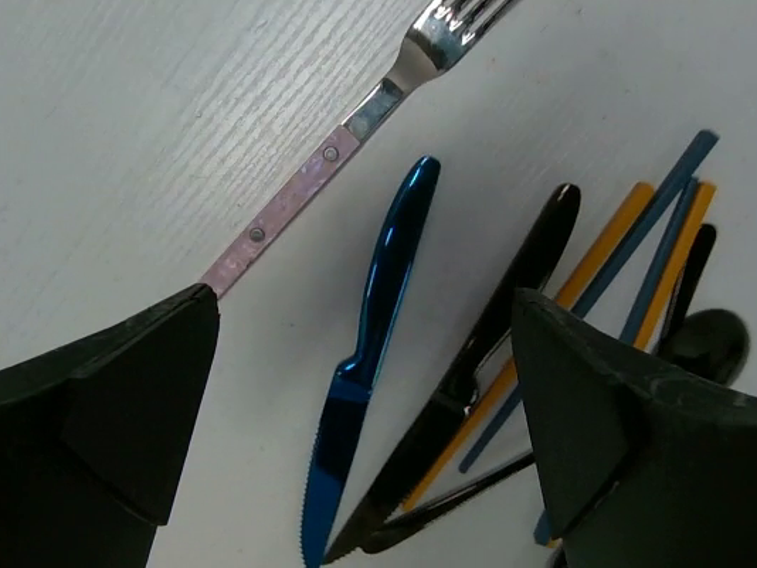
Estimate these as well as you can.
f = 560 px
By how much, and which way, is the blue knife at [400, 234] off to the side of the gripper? Right: 1.3 centimeters.
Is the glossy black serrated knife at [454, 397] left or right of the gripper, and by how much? Right: 3.8 centimeters.
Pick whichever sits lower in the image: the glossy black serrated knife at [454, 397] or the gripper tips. The glossy black serrated knife at [454, 397].
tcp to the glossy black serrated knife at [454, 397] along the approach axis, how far 2.3 centimeters.
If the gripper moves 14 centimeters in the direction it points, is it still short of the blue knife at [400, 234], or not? No.
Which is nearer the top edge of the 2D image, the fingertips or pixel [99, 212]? Pixel [99, 212].
